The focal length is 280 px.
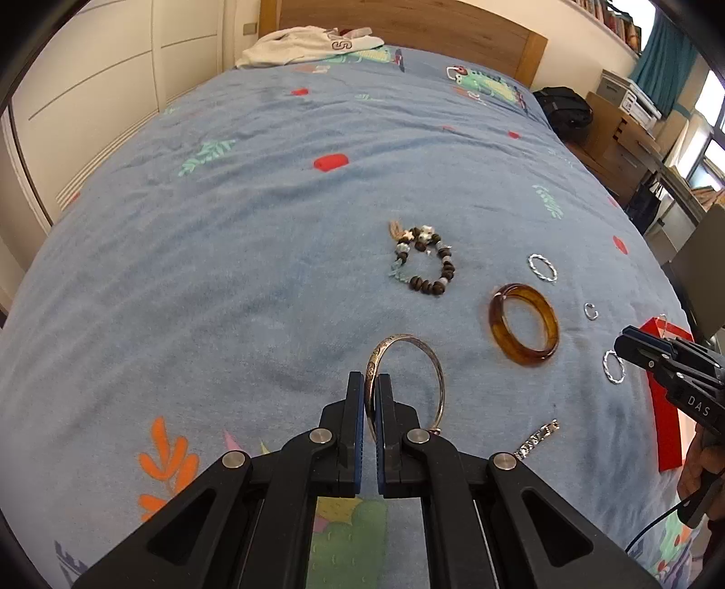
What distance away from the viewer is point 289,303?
7.79 inches

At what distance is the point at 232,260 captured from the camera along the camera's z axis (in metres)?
0.21

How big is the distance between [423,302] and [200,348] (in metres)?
0.17

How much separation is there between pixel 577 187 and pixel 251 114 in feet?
2.30

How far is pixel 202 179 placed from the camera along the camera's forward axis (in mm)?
268

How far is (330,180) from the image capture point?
283 millimetres

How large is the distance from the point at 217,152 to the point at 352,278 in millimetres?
292

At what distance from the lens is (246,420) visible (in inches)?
6.01

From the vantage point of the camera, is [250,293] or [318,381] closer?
[318,381]

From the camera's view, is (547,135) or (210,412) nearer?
(210,412)

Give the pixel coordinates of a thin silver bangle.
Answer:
(433, 363)

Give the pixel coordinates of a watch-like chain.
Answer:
(537, 437)

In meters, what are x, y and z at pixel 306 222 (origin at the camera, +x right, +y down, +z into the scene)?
(-0.057, -0.079, 0.243)

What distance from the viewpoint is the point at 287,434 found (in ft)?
0.50

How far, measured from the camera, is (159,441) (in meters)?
0.13

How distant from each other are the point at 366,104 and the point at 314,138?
22.7 cm

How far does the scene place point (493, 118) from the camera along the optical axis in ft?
1.97

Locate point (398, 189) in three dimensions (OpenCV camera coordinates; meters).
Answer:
(0.034, -0.135, 0.294)

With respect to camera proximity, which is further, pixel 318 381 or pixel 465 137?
pixel 465 137
